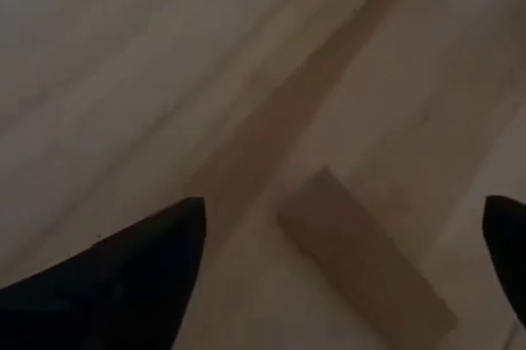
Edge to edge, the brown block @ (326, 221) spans 1.1 in.
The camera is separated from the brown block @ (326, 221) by 6.4 in.
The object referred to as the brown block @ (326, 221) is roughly 3.1 in long.
